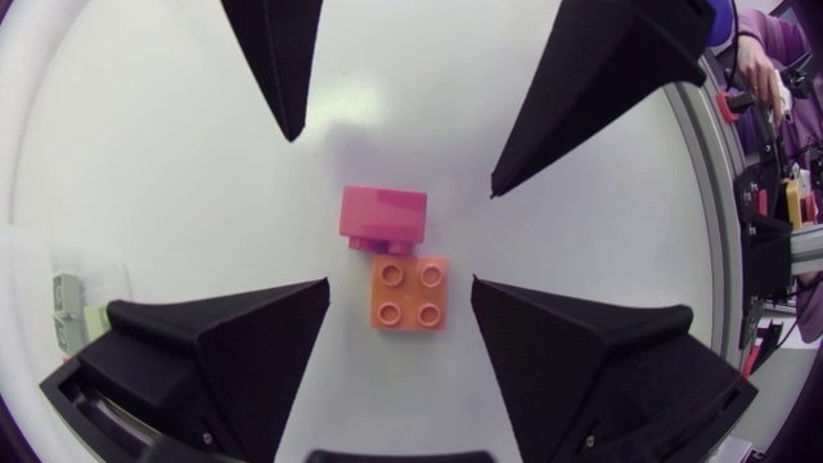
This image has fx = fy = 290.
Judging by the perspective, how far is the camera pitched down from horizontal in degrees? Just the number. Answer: 84
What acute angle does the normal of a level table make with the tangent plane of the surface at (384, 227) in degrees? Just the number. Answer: 88
